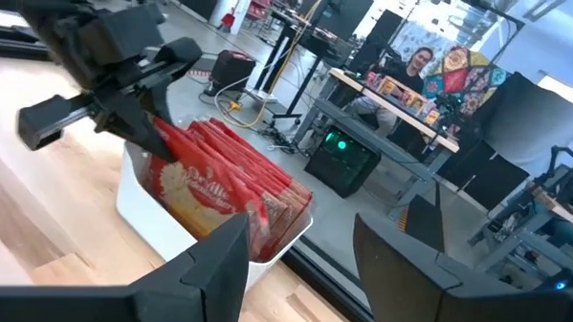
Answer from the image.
Q: Suppose the image were accidentally flipped top-to-bottom. On which side of centre would the white plastic rectangular bin located at (151,221) then be, left or right?
A: Left
Q: To move the white plastic rectangular bin located at (151,221) toward the middle of the image, do I slide it left or right?
A: Right
